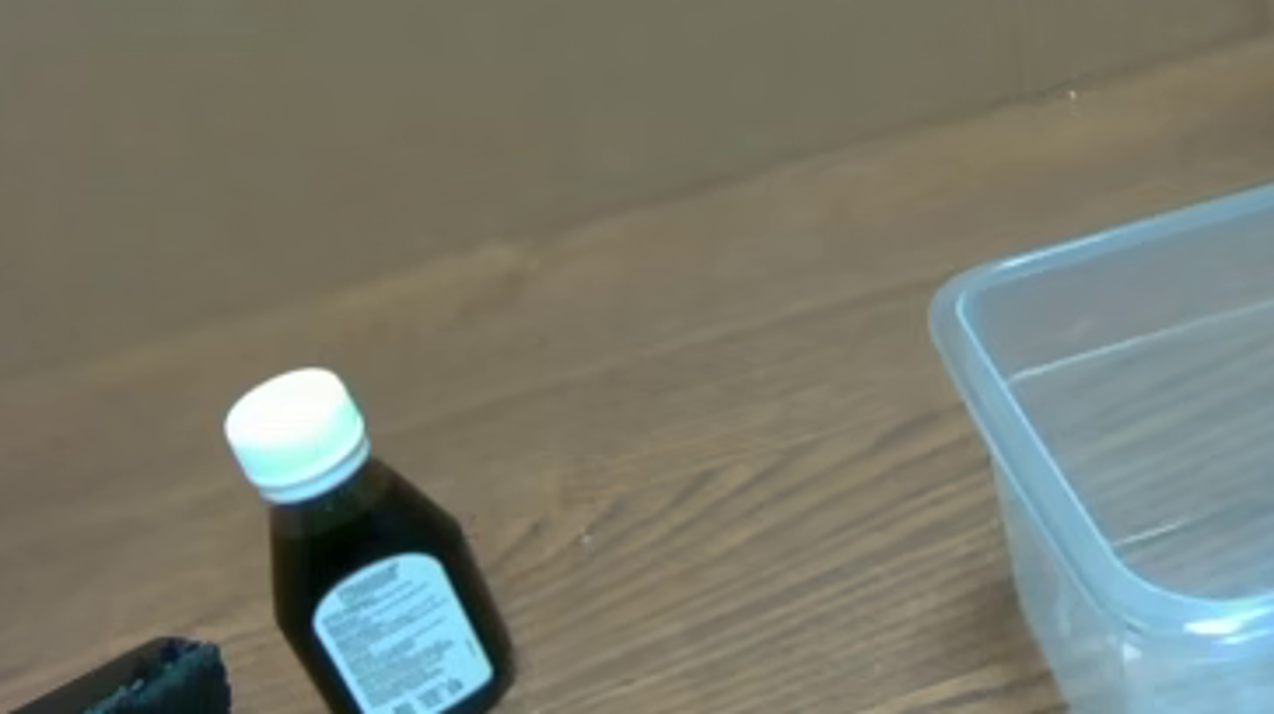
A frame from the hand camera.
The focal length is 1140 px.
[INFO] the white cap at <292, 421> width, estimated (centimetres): 3.0
